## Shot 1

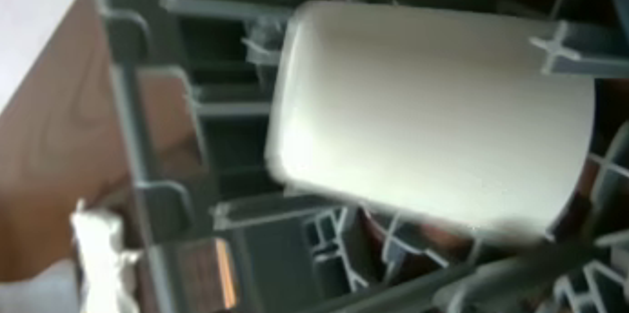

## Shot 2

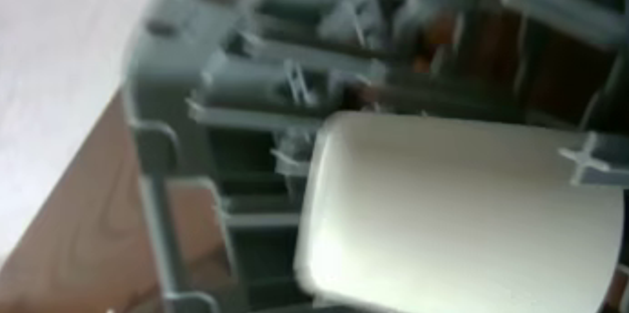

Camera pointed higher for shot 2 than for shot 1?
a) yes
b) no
a) yes
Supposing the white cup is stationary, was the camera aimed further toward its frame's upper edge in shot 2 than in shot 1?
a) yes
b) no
a) yes
